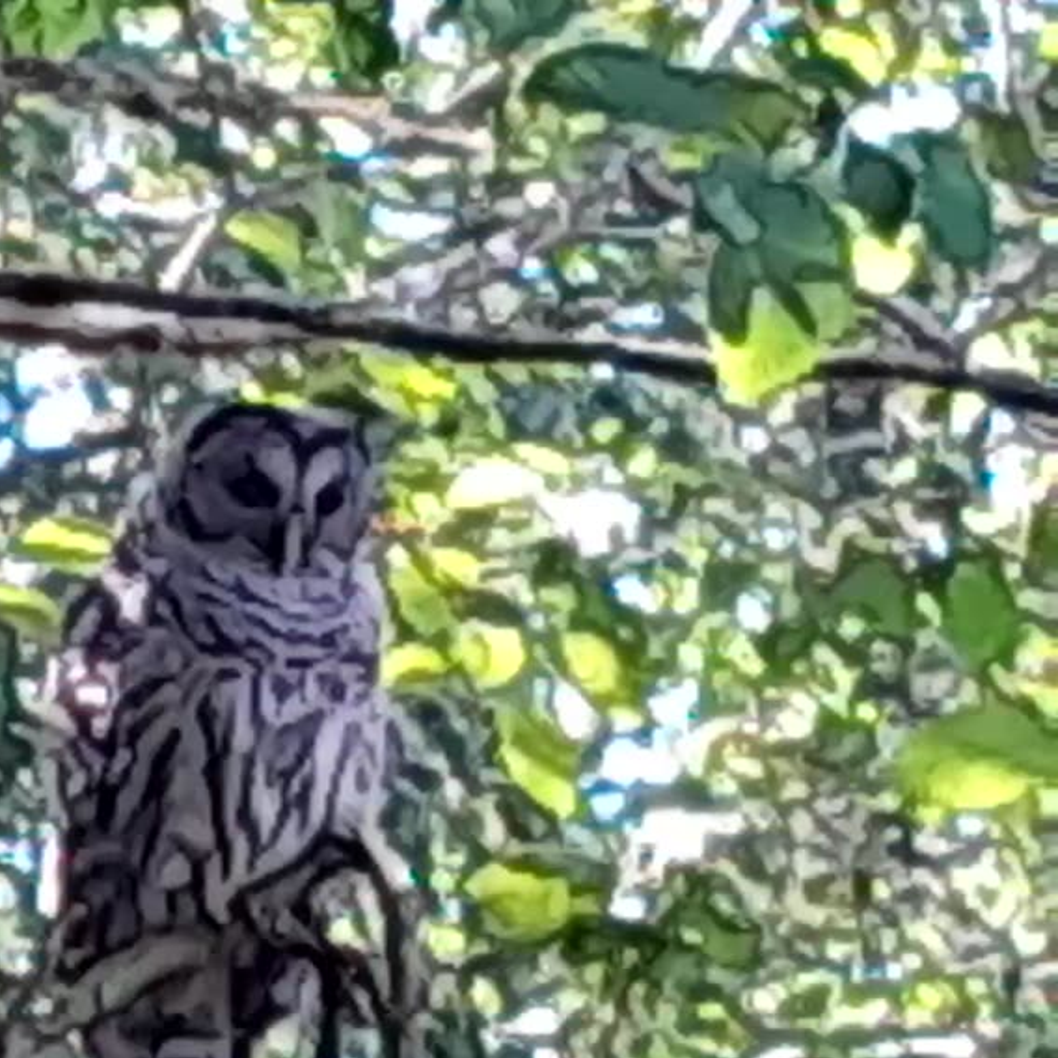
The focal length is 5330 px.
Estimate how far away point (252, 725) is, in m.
3.345
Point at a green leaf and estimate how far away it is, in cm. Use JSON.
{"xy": [664, 94], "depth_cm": 224.3}
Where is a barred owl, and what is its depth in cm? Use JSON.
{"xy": [207, 770], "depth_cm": 331.6}
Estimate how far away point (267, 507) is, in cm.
345.5
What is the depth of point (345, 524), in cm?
342.7
